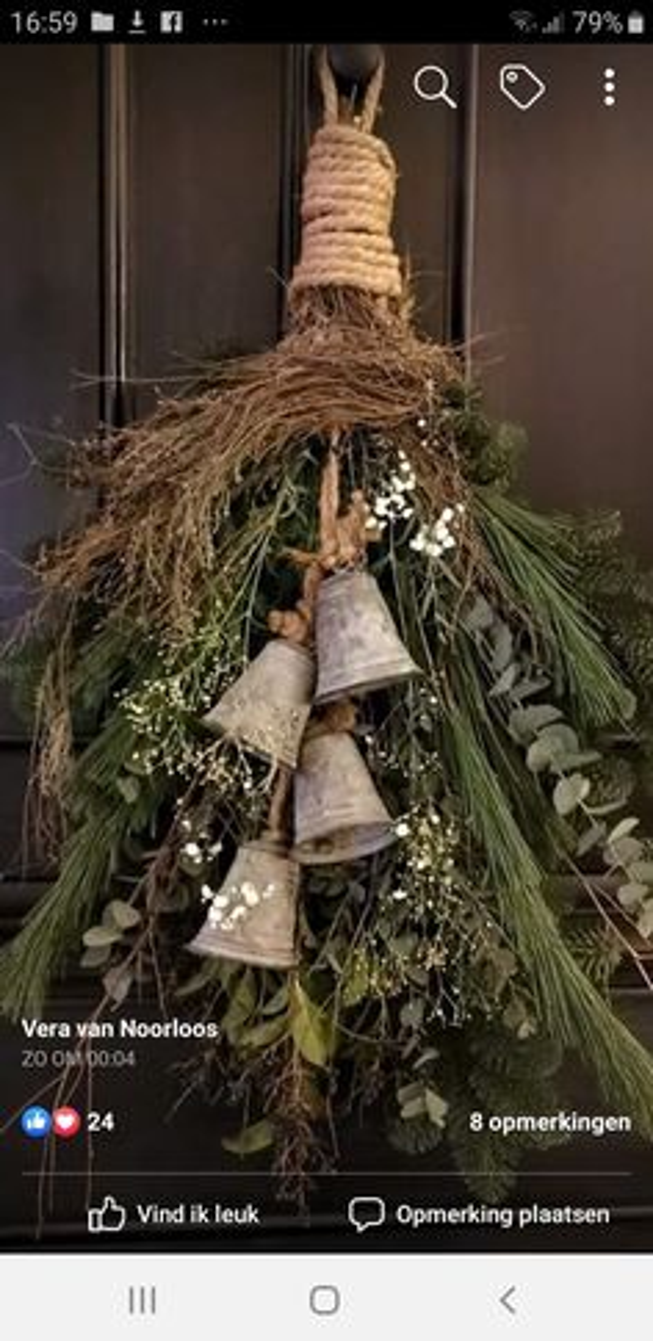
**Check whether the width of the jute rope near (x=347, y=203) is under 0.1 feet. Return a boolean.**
false

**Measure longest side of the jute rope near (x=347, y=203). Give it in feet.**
I make the jute rope near (x=347, y=203) about 0.5 feet.

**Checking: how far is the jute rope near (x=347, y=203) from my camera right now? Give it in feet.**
Its depth is about 4.9 feet.

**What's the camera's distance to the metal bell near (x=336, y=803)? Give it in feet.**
It's about 4.6 feet away.

